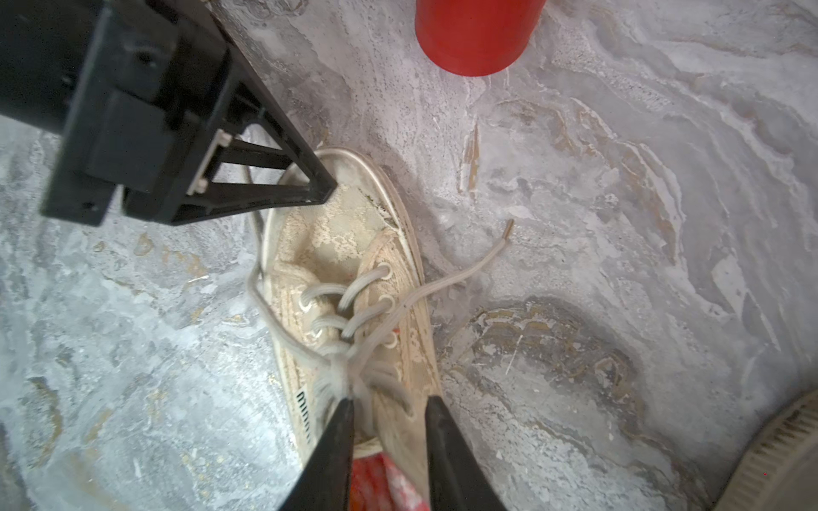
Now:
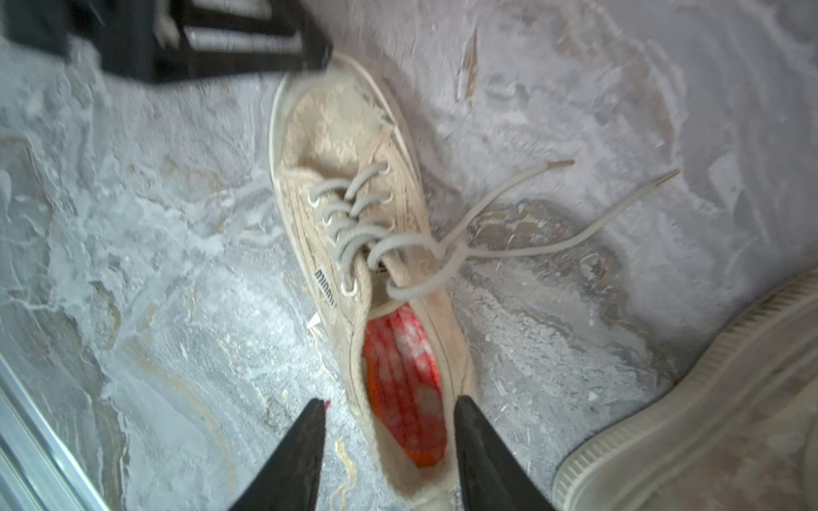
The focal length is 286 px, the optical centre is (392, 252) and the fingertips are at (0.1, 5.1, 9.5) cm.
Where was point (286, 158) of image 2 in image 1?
[282, 253]
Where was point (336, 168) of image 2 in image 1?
[333, 264]
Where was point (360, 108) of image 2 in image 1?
[363, 208]
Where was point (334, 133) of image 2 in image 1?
[334, 227]
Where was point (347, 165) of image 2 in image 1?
[346, 261]
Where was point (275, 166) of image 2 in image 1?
[269, 261]
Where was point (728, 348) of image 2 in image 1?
[760, 474]
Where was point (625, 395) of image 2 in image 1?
out of view
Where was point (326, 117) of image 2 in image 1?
[327, 211]
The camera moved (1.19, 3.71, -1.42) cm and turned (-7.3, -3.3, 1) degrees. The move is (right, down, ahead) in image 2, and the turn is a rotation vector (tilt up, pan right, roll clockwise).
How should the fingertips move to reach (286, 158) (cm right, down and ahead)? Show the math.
Same point in image 1: (282, 253)
Lens distortion: small, but non-square pixels can throw off triangulation
Depth ~ 18.3 cm
Right of the camera ~ -6.7 cm
Down from the camera ~ -5.6 cm
From the fingertips = (right, down, depth) - fingertips = (-6.7, -5.6, 18.3) - (0.1, 5.1, 9.5) = (-6.8, -10.7, 8.8) cm
Between the fingers? no
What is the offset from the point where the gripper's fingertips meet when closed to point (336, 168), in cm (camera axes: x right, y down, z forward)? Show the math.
Same point in image 1: (333, 264)
Lens distortion: small, but non-square pixels can throw off triangulation
Depth ~ 18.3 cm
Right of the camera ~ -3.6 cm
Down from the camera ~ -5.0 cm
From the fingertips = (right, down, depth) - fingertips = (-3.6, -5.0, 18.3) - (0.1, 5.1, 9.5) = (-3.7, -10.1, 8.8) cm
Between the fingers? no
